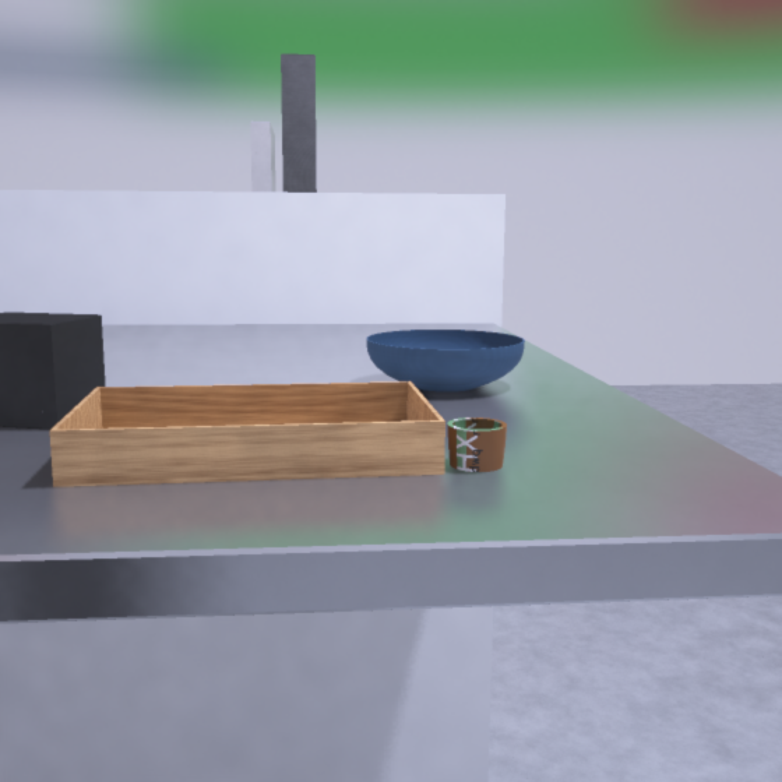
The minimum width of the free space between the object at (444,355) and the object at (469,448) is 16.5 centimeters.
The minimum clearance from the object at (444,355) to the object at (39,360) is 20.7 centimeters.
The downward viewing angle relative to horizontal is 11°.
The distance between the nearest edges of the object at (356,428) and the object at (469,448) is 0.5 centimeters.
